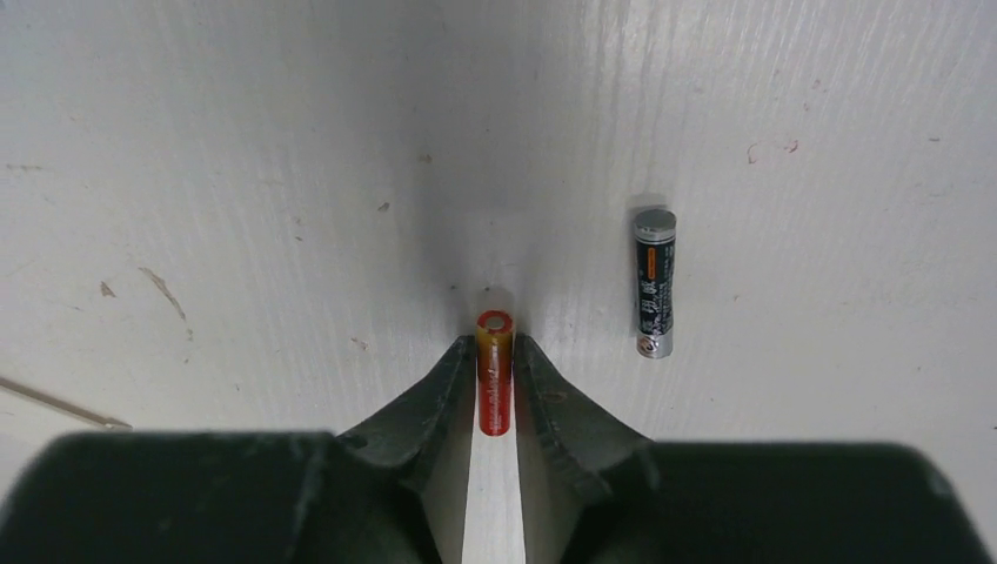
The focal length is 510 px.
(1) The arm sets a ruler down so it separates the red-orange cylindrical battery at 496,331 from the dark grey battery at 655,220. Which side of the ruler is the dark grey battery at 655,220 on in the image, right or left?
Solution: right
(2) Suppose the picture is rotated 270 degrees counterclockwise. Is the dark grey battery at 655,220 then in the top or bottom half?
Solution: bottom
